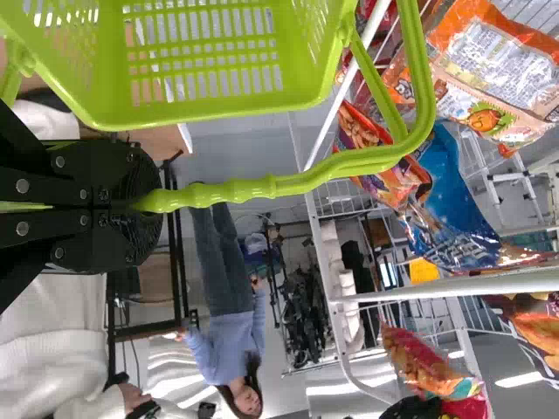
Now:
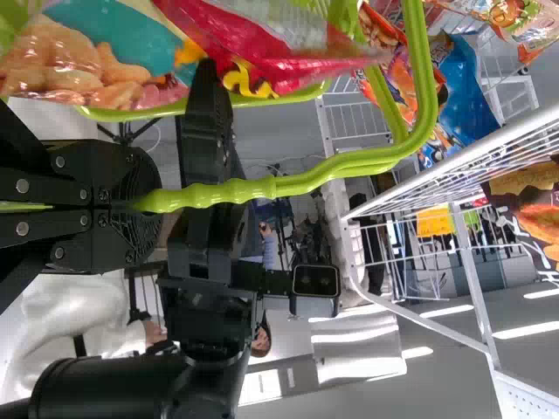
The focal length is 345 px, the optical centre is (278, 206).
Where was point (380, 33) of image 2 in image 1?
[361, 129]
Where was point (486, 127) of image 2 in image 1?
[472, 221]
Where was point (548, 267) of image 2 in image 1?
[552, 376]
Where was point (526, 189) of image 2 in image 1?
[520, 296]
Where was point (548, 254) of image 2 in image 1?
[550, 364]
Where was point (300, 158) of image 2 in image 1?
[290, 207]
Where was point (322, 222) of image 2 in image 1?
[315, 270]
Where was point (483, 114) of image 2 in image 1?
[469, 208]
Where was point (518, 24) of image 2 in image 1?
[496, 130]
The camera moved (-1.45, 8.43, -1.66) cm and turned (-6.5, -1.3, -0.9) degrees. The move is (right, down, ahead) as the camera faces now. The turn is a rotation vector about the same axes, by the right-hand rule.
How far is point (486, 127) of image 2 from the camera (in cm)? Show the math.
In image 1: (472, 221)
Lens distortion: small
Without the rotation = (472, 221) rotated by (6.5, 1.3, 0.9) degrees = (483, 185)
Disparity in y = 185 - 127 = 58 px
Pixels from centre = 185 - 206 = -21 px
Depth = (focal length · move down - pixels from centre · move ahead) / disparity = (345 · 8.43 - (-21) · (-1.66)) / 58 = (2908.35 - 34.86) / 58 = 2873.49 / 58 = 49.5 cm
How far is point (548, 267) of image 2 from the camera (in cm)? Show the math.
In image 1: (552, 376)
Lens distortion: small
Without the rotation = (552, 376) rotated by (6.5, 1.3, 0.9) degrees = (549, 336)
Disparity in y = 336 - 267 = 69 px
Pixels from centre = 336 - 206 = 130 px
Depth = (focal length · move down - pixels from centre · move ahead) / disparity = (345 · 8.43 - 130 · (-1.66)) / 69 = (2908.35 - (-215.8)) / 69 = 3124.15 / 69 = 45.3 cm
